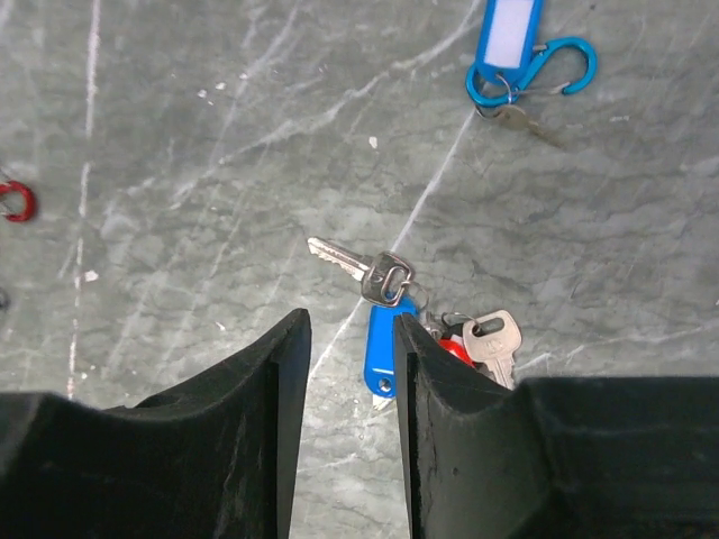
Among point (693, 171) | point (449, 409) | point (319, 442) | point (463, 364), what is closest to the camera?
point (449, 409)

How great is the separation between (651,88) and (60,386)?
34.4 cm

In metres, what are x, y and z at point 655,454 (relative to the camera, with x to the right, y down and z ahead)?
(0.021, 0.014, 0.032)

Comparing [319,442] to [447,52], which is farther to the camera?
[319,442]

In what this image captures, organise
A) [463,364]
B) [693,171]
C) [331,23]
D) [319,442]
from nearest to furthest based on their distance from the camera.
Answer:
[463,364] < [693,171] < [331,23] < [319,442]

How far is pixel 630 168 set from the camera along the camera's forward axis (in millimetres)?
181

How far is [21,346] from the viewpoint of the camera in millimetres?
267

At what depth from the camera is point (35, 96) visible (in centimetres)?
24.8

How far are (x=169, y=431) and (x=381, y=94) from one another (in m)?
0.182

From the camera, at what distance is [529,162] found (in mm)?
190

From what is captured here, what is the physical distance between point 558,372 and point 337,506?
0.428 ft

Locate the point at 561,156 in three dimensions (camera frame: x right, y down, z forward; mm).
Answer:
(82, -47, 187)

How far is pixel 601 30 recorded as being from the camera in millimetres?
179

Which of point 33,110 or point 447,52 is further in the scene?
point 33,110

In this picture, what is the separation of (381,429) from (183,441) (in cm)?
17.5

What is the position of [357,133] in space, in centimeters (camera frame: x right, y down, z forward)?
(-0.5, -6.2, 20.6)

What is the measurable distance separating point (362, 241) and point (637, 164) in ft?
0.399

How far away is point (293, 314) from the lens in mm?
139

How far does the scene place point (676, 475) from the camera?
0.103 ft

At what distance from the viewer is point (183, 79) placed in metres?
0.225

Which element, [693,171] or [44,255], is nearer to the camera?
[693,171]

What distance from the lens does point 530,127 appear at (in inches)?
7.34

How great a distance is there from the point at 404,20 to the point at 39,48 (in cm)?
20.5
